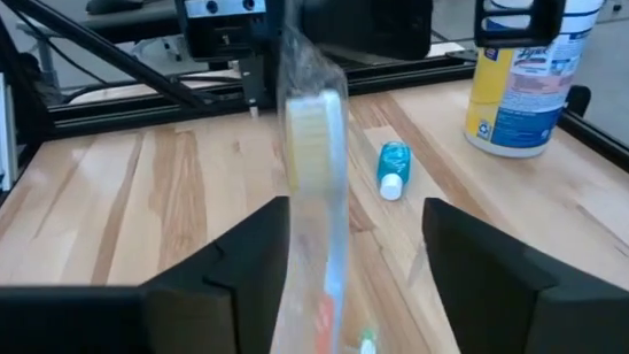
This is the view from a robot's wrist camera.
how far left-right is the small teal tube seen at (391, 168) relative to the hand
Measure in mm. Roughly is fine.
70 right

Determine the axial distance between the fingertips and the small teal tube seen at (391, 168). Measure in mm. Roughly is fine.
303

